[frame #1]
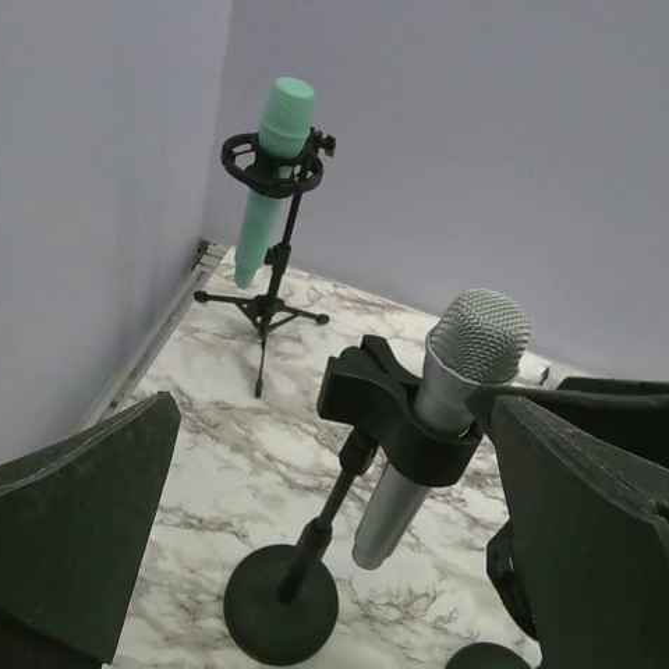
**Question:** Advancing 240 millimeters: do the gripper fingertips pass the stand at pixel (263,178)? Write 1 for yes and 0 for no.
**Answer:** 0

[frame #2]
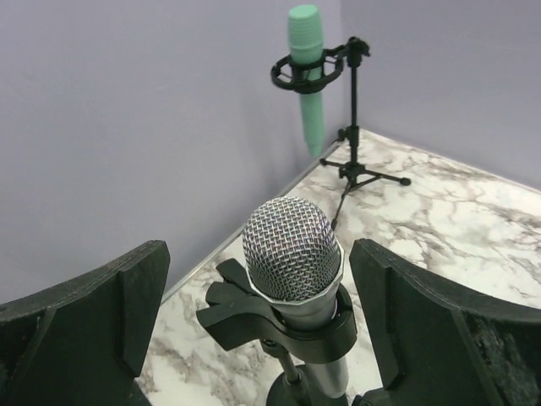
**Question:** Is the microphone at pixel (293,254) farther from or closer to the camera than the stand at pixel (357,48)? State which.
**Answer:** closer

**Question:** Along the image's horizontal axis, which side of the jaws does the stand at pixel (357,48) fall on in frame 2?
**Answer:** right

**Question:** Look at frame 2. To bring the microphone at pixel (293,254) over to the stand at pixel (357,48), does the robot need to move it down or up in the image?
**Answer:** up

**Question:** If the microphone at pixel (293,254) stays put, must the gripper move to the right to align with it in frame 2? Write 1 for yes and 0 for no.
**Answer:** 1

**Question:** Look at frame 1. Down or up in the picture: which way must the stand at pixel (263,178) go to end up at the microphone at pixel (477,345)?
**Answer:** down

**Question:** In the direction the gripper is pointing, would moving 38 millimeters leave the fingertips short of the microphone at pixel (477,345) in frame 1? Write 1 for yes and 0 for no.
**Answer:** 1

